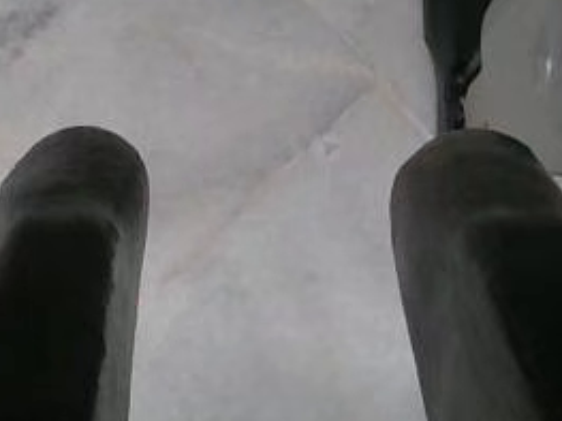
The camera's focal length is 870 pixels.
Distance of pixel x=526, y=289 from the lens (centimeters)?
7.4 centimetres.
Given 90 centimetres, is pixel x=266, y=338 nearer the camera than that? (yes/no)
Yes.
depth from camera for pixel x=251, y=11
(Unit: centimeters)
59.4 centimetres.
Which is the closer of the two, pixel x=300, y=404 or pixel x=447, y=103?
Pixel x=447, y=103.
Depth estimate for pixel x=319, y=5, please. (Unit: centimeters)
59.1 centimetres.
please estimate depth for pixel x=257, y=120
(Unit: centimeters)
61.7 centimetres.
